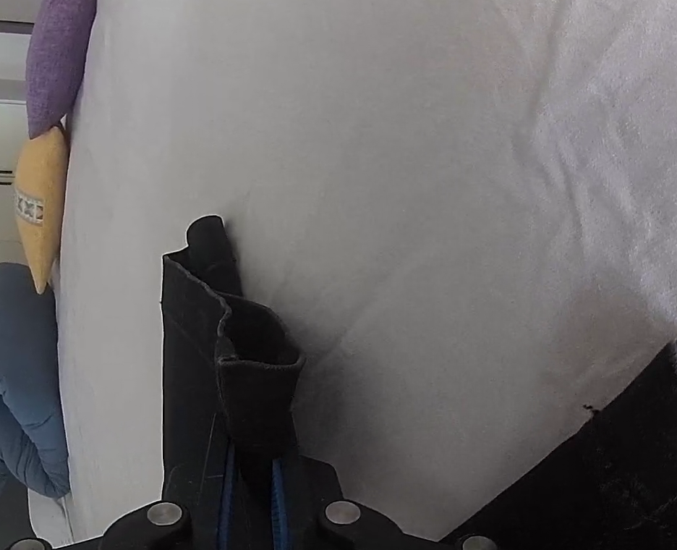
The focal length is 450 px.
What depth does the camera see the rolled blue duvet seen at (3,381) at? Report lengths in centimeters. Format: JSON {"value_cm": 73.8}
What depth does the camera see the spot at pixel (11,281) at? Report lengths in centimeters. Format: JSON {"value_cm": 107.8}
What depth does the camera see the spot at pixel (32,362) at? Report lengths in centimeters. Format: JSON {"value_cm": 85.4}
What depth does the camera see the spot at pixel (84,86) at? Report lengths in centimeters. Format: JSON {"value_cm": 71.9}
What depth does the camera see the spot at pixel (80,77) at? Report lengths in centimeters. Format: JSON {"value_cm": 74.6}
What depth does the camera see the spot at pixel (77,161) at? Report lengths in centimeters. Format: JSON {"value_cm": 70.4}
